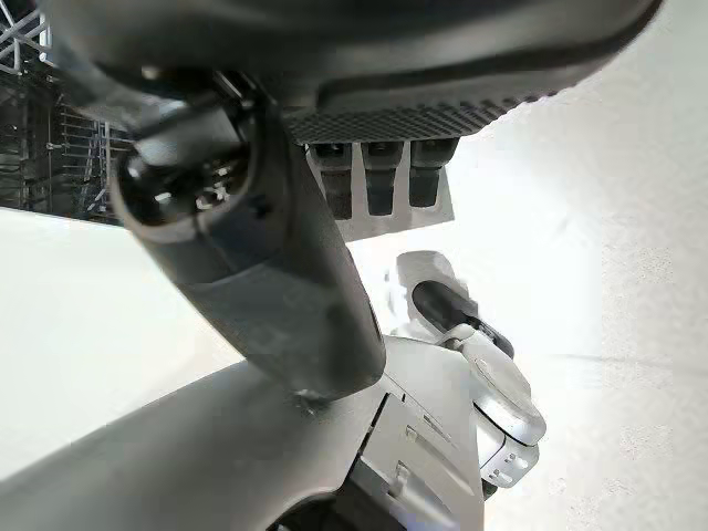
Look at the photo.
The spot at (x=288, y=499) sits 8.0 centimetres from the camera.
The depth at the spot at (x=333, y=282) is 7.0 centimetres.
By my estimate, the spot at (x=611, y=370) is 51.6 centimetres from the camera.
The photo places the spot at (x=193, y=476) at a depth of 6.8 centimetres.
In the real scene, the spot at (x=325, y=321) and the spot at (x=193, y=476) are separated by 4.1 centimetres, point to point.
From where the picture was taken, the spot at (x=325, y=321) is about 7.4 centimetres away.
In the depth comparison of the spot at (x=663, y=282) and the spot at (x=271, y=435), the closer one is the spot at (x=271, y=435).
